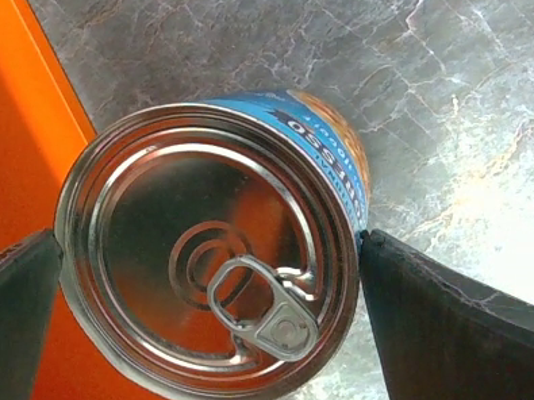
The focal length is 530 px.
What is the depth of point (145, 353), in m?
0.15
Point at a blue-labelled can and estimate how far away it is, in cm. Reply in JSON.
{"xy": [211, 215], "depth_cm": 13.5}
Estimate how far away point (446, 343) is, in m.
0.10
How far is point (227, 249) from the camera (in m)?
0.14
